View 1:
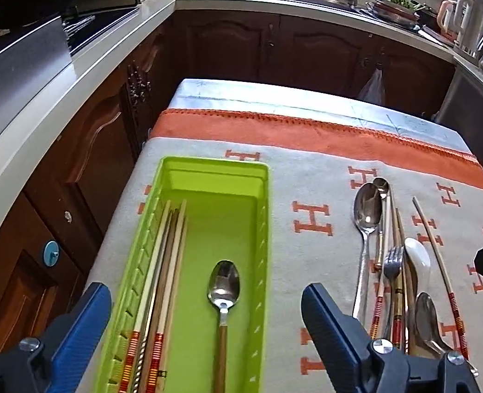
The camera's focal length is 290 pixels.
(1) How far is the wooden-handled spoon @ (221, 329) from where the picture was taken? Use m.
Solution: 0.222
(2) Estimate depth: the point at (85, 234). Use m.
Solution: 0.430
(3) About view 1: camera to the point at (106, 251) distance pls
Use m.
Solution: 0.268
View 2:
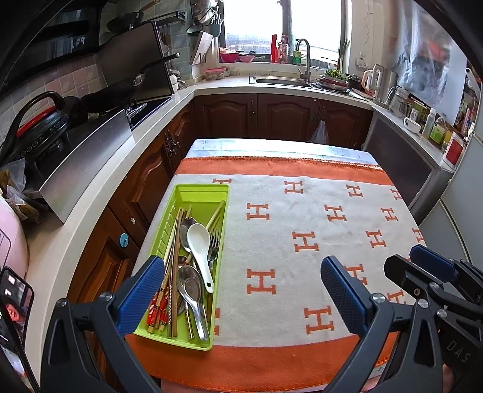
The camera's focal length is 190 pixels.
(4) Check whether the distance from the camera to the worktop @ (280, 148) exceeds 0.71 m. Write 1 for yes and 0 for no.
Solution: 0
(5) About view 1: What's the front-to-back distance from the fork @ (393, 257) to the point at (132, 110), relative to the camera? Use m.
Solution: 0.318
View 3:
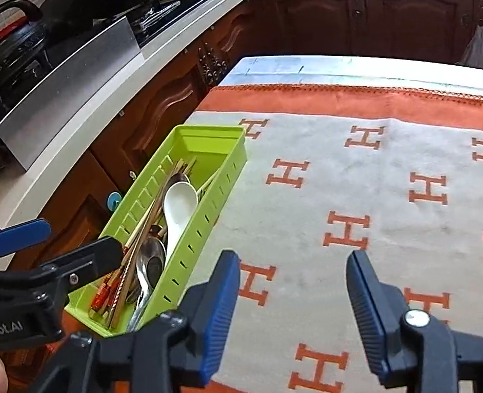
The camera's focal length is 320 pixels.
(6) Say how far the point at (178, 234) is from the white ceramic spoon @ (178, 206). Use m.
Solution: 0.038
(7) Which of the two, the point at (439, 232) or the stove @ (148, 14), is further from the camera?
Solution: stove @ (148, 14)
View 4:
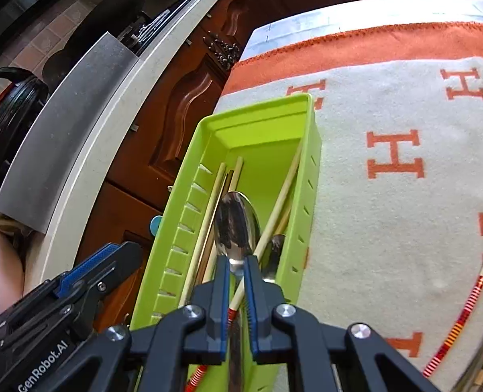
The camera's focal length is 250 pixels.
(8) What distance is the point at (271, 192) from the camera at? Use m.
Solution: 0.209
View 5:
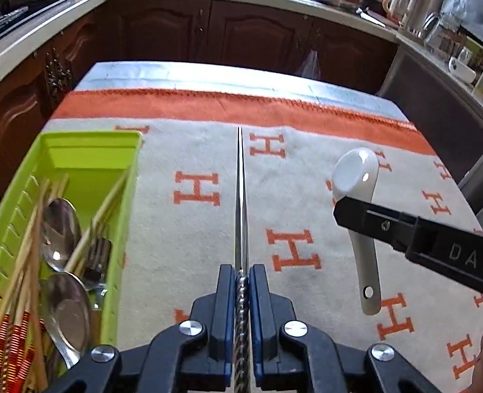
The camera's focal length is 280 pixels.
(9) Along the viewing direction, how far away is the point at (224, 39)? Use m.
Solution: 0.874
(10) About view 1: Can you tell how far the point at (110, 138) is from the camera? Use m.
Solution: 0.515
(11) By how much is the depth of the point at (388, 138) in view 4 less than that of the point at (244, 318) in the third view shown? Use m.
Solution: 0.119
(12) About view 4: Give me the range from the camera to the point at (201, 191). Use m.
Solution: 0.233
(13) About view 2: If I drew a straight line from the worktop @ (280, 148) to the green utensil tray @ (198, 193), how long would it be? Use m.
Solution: 0.321
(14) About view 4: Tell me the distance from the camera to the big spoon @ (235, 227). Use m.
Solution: 0.182
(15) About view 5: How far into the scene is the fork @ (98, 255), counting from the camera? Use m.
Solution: 0.202
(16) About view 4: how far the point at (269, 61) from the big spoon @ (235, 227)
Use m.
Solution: 0.250
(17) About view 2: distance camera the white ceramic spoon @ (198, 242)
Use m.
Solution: 0.307
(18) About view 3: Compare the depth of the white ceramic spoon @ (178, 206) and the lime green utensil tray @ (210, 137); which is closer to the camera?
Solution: white ceramic spoon
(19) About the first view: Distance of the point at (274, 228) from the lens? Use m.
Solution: 0.307
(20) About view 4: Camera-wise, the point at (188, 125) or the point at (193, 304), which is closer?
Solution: point at (193, 304)
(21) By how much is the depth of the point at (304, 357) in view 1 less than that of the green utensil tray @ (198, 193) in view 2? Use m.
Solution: 0.172
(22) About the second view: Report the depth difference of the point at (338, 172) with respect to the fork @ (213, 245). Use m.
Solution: 0.165
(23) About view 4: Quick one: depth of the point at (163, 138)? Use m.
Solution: 0.404
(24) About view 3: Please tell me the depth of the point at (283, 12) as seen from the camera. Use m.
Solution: 0.958
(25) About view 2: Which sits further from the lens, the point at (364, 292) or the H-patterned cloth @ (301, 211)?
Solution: H-patterned cloth @ (301, 211)
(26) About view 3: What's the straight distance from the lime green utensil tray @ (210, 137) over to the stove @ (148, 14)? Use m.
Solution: 0.615
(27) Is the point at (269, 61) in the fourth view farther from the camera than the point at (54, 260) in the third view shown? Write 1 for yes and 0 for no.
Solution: 1
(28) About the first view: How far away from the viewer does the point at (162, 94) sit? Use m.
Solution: 0.795
